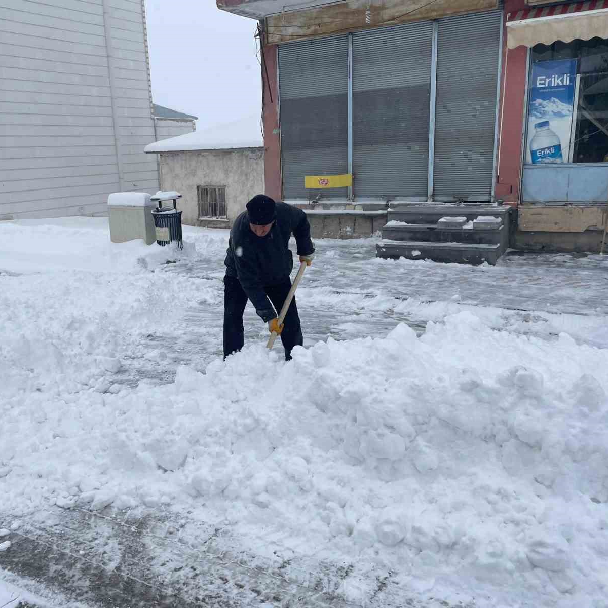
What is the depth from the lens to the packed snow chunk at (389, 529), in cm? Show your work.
Edges: (390, 507), (390, 546)
True size parallel to the image plane ≈ 18.9 cm
Size in pixels = 546 - 507 = 39 px
Focal length ≈ 580 px
Depth = focal length * true size / size in pixels = 580 * 18.9 / 39 = 281.1 cm
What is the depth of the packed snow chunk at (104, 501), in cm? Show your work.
Edges: (90, 507), (113, 494)
True size parallel to the image plane ≈ 14.7 cm
Size in pixels = sqrt((113 - 90)^2 + (507 - 494)^2) = 26 px
Depth = focal length * true size / size in pixels = 580 * 14.7 / 26 = 327.9 cm
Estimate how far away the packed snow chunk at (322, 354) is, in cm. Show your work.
Edges: (321, 341), (321, 367)
True size parallel to the image plane ≈ 16.3 cm
Size in pixels = 367 - 341 = 26 px
Depth = focal length * true size / size in pixels = 580 * 16.3 / 26 = 363.6 cm
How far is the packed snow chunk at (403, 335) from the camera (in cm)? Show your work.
Edges: (385, 338), (417, 338)
True size parallel to the image plane ≈ 22.2 cm
Size in pixels = 417 - 385 = 32 px
Depth = focal length * true size / size in pixels = 580 * 22.2 / 32 = 402.4 cm
